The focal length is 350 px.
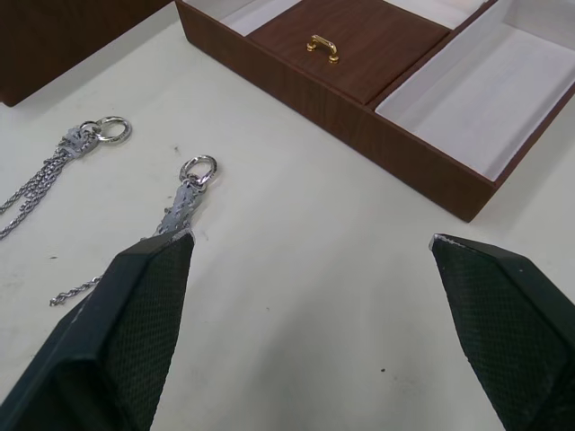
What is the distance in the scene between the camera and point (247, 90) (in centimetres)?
21.4

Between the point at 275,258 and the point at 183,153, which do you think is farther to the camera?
the point at 183,153

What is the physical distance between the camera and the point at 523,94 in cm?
20.2

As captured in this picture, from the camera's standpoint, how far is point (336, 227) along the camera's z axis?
164 mm

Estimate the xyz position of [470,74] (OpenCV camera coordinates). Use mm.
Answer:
(113, -85, 210)

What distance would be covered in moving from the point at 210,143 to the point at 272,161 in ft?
0.12

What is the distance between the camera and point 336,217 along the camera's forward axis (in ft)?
0.55

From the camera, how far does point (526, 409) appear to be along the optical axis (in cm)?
6.5

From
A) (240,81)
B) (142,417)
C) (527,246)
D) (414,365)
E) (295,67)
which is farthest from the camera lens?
(240,81)

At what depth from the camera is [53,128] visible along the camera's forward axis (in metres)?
0.20

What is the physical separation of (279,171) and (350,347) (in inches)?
3.60

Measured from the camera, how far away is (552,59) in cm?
21.6

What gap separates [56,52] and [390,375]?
0.26m

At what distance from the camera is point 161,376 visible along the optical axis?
0.253 ft

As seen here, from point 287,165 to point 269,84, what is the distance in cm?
5.5

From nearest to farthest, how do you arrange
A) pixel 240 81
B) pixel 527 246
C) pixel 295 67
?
1. pixel 527 246
2. pixel 295 67
3. pixel 240 81

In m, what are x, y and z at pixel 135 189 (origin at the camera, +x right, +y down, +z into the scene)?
(-0.078, -0.013, 0.180)

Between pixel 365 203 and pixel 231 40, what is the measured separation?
4.79 inches

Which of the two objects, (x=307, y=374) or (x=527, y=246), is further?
(x=527, y=246)

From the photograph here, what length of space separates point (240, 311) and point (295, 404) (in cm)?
4.1

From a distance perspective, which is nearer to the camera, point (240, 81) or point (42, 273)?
point (42, 273)

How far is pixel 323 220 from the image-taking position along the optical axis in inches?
6.54

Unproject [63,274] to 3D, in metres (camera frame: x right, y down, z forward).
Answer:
(-0.101, 0.027, 0.158)
